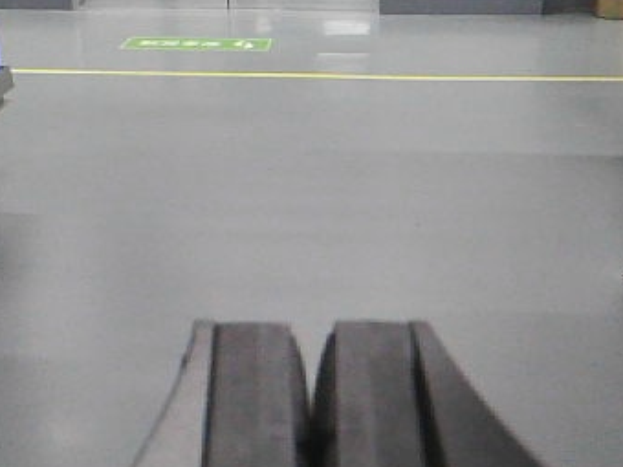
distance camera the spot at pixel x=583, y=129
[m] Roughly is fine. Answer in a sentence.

From the lens, the spot at pixel x=583, y=129 is about 3.22 metres away.

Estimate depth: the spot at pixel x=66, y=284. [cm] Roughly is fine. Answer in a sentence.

From the lens, the spot at pixel x=66, y=284 is about 217 centimetres away.

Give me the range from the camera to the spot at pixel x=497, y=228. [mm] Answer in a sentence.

The z-distance from the camera to the spot at pixel x=497, y=228 is 2447 millimetres.

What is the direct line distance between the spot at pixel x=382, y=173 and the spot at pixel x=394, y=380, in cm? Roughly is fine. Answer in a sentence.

The distance from the spot at pixel x=382, y=173 to the spot at pixel x=394, y=380 is 275 centimetres.

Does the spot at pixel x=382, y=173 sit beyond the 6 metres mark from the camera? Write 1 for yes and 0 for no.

0

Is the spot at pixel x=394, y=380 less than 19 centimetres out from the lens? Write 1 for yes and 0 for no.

1

